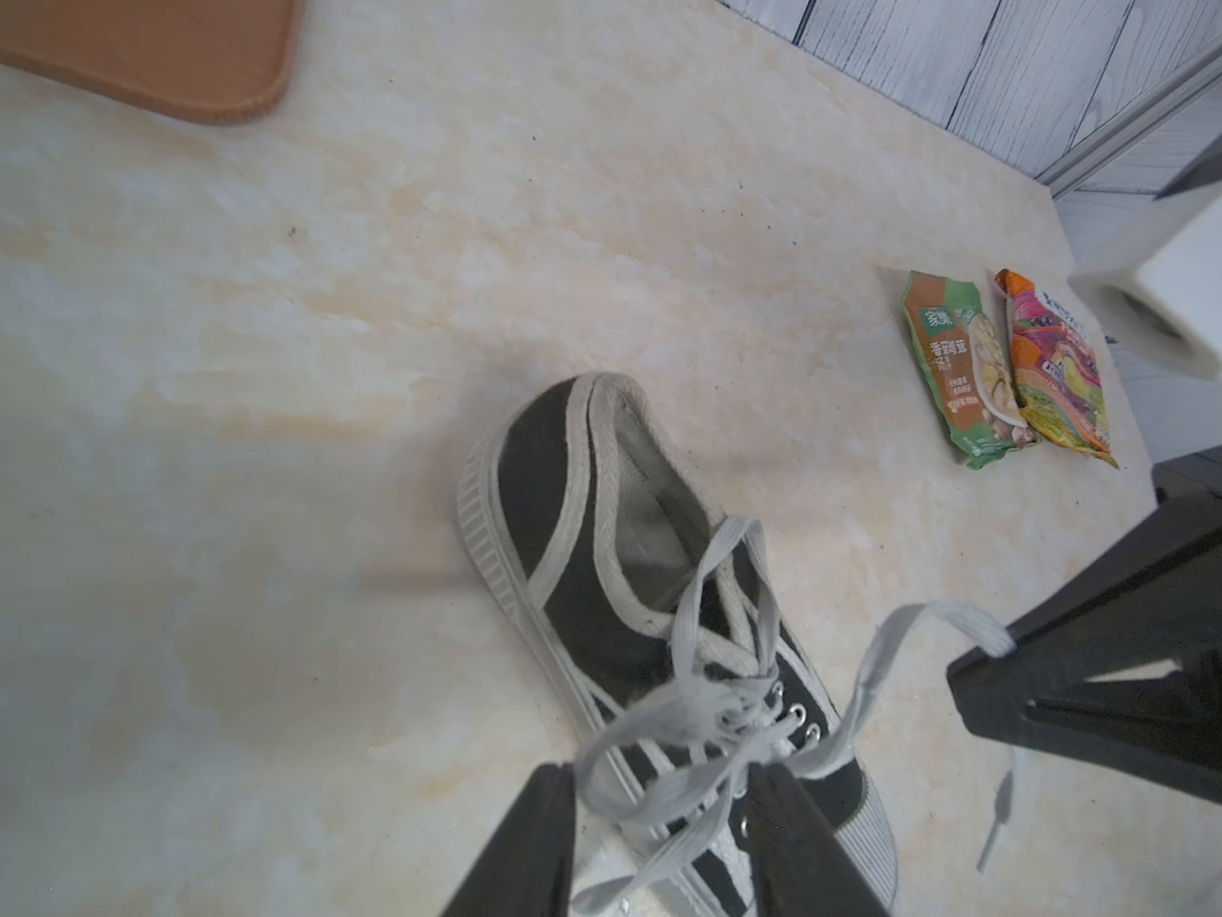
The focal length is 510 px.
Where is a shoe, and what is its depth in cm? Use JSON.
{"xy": [611, 539], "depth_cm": 15.4}
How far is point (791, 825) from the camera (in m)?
0.074
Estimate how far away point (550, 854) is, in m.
0.072
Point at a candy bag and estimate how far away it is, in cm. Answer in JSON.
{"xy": [1054, 361], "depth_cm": 43.4}
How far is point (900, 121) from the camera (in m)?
0.496
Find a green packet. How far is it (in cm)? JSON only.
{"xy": [952, 332], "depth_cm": 39.7}
